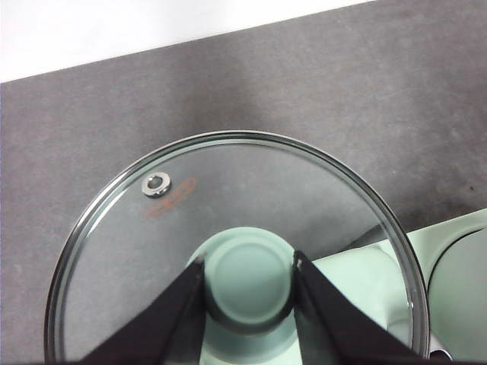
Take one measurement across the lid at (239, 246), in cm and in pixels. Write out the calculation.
Physical size ≈ 14.6 cm
Edges: (63, 250), (409, 243)
Apparent size = sqrt((409 - 63)^2 + (250 - 243)^2) = 346 px
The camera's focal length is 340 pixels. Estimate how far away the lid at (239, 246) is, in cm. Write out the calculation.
Depth = focal length * physical size / apparent size = 340 * 14.6 / 346 = 14.3 cm
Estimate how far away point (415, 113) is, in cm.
41.7
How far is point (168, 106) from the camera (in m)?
0.415
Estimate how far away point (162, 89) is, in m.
0.422
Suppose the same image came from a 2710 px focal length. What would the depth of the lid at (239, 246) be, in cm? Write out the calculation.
Depth = focal length * physical size / apparent size = 2710 * 14.6 / 346 = 114.4 cm
